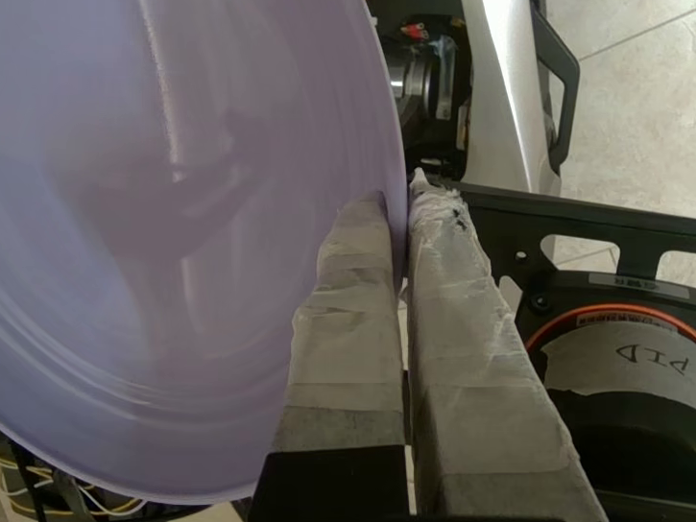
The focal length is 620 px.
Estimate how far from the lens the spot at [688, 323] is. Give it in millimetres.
259

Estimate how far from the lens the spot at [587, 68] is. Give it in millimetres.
989

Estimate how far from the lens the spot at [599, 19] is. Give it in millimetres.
950

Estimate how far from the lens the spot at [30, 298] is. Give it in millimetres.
213

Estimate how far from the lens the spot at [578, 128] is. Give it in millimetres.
1038

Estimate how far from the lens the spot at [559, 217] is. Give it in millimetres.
280

